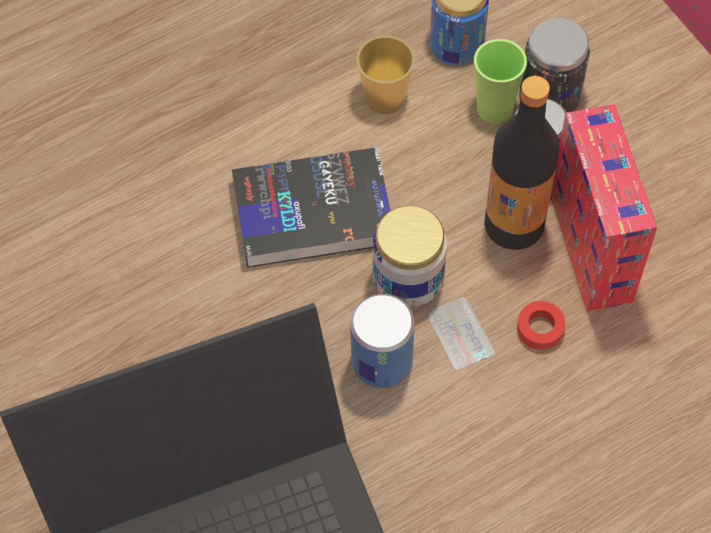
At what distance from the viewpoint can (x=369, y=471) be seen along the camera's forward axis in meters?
1.820

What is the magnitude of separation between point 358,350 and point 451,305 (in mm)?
173

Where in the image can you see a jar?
(558,59)

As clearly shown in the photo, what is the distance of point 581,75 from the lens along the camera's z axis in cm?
197.6

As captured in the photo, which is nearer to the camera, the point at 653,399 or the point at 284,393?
the point at 284,393

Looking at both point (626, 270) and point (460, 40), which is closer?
point (626, 270)

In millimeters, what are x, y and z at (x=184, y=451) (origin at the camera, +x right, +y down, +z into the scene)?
(-191, 207, 1747)

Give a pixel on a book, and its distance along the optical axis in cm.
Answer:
(310, 206), 195.5 cm

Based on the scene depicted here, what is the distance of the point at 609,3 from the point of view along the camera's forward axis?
2134 mm

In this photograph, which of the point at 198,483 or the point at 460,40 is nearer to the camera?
the point at 198,483

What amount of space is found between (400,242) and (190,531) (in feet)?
1.351

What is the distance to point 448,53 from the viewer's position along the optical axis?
6.768ft

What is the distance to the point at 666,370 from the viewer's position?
1.875m

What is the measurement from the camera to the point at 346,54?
10.584 feet

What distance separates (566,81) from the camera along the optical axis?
6.455 feet

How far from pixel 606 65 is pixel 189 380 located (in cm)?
75.9

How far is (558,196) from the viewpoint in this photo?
6.391ft

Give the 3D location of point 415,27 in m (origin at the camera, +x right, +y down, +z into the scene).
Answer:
(0.124, -0.497, 3.256)

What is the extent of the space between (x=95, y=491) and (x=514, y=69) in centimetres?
75.2
